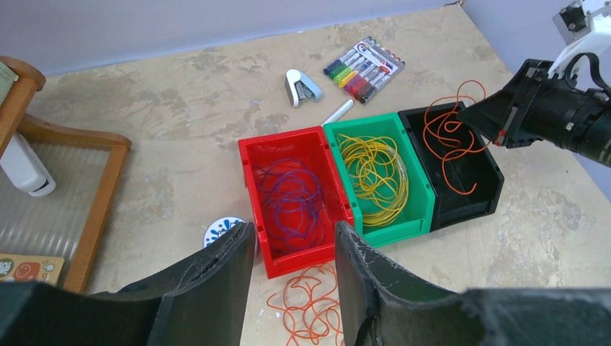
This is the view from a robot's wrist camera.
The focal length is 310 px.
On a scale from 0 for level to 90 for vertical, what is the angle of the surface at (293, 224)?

roughly 1°

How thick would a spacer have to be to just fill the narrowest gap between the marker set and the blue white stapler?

roughly 4.4 centimeters

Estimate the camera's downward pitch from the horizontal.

roughly 65°

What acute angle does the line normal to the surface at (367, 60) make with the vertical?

roughly 2°

